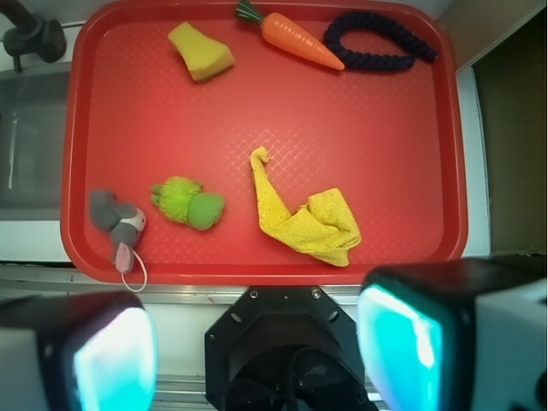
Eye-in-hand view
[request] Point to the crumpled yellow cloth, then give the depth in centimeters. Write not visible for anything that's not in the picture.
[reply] (309, 221), 25cm
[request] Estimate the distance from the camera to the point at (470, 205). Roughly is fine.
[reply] approximately 30cm
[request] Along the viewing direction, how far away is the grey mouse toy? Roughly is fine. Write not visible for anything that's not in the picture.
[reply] approximately 26cm
